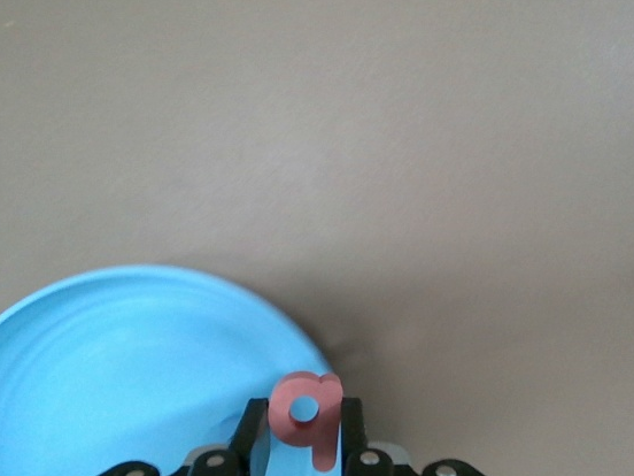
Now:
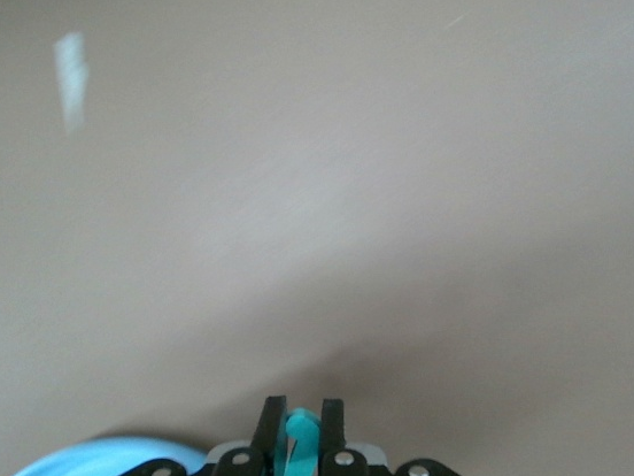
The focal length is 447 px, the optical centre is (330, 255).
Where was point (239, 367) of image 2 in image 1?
[307, 210]
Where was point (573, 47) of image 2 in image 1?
out of view
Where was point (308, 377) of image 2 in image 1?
[382, 232]
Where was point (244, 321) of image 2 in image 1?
[318, 159]
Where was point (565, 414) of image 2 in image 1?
out of view
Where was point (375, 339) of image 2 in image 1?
[458, 200]
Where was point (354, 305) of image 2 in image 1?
[441, 159]
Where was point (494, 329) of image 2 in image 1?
[582, 206]
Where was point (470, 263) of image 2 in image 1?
[566, 133]
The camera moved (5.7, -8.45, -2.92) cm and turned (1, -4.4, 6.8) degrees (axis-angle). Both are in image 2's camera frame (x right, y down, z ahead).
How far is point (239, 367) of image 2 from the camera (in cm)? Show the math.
Same point in image 1: (307, 210)
Lens distortion: small
With the camera's turn undone = (307, 210) rotated by (-1, 4.4, -6.8) degrees = (337, 219)
Shift in y = 219 − 367 = -148 px
Pixels from centre = 219 − 255 = -36 px
Depth = (focal length × move down − pixels from centre × move ahead) / shift = (447 × (-8.45) − (-36) × (-2.92)) / (-148) = (-3777.15 − 105.12) / (-148) = -3882.27 / (-148) = 26.2 cm
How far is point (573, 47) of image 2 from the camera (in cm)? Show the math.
Same point in image 1: out of view, so can't triangulate
Depth ≈ 26.5 cm
